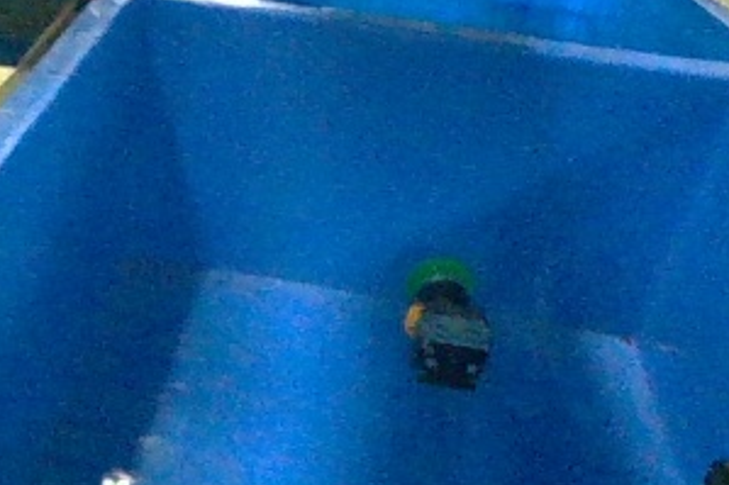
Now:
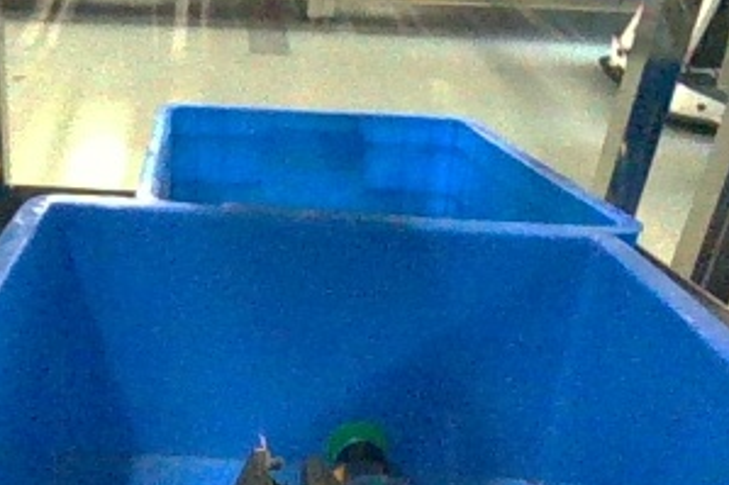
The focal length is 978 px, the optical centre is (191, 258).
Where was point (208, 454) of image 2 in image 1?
[281, 274]
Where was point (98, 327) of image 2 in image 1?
[176, 132]
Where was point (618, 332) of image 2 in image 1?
out of view
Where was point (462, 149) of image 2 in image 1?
out of view
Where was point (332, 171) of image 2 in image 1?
out of view
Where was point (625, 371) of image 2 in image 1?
out of view
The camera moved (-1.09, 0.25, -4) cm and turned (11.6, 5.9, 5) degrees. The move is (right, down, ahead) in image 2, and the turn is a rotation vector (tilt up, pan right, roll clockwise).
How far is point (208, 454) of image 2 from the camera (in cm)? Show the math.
Match in image 1: (281, 274)
Lens distortion: small
Corrected for the turn = (281, 274) rotated by (-11.6, -5.9, -5) degrees = (191, 471)
Disparity in x = 191 − 208 = -17 px
Pixels from centre = 191 − 191 = 0 px
Depth = (focal length × move right − pixels from centre × move ahead) ÷ disparity = (978 × (-1.09) − 0 × (-4)) ÷ (-17) = (-1066.02 − 0) ÷ (-17) = -1066.02 ÷ (-17) = 62.7 cm
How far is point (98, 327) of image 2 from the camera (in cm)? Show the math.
Match in image 1: (176, 132)
Lens distortion: small
Corrected for the turn = (176, 132) rotated by (-11.6, -5.9, -5) degrees = (73, 337)
Disparity in x = 73 − 98 = -25 px
Pixels from centre = 73 − 191 = -118 px
Depth = (focal length × move right − pixels from centre × move ahead) ÷ disparity = (978 × (-1.09) − (-118) × (-4)) ÷ (-25) = (-1066.02 − 472) ÷ (-25) = -1538.02 ÷ (-25) = 61.5 cm
